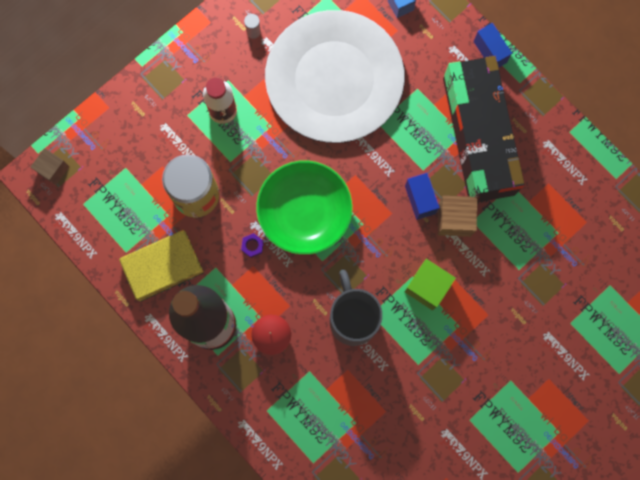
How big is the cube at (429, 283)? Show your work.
Real size: about 6.1 cm
Opposite edges: (418, 301), (440, 268)
Apparent size = sqrt((440 - 418)^2 + (301 - 268)^2) = 40 px
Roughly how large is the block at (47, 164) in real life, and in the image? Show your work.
Real size: about 4.5 cm
Opposite edges: (37, 158), (62, 174)
Apparent size = sqrt((62 - 37)^2 + (174 - 158)^2) = 30 px
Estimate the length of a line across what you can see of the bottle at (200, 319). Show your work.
Real size: about 7.2 cm
Opposite edges: (183, 337), (221, 299)
Apparent size = sqrt((221 - 183)^2 + (337 - 299)^2) = 54 px
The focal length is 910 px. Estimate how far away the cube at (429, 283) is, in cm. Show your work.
Distance = focal length * real size / apparent size = 910 * 6.1 / 40 = 138.8 cm
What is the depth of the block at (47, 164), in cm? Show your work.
Distance = focal length * real size / apparent size = 910 * 4.5 / 30 = 136.5 cm
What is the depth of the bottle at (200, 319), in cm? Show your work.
Distance = focal length * real size / apparent size = 910 * 7.2 / 54 = 121.3 cm
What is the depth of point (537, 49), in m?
2.422
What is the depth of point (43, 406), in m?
2.246
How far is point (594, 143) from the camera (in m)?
1.470
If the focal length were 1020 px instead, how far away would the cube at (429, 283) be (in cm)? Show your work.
Distance = focal length * real size / apparent size = 1020 * 6.1 / 40 = 155.6 cm
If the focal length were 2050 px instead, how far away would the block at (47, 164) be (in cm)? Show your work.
Distance = focal length * real size / apparent size = 2050 * 4.5 / 30 = 307.5 cm
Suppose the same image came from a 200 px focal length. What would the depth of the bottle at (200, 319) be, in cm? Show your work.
Distance = focal length * real size / apparent size = 200 * 7.2 / 54 = 26.7 cm
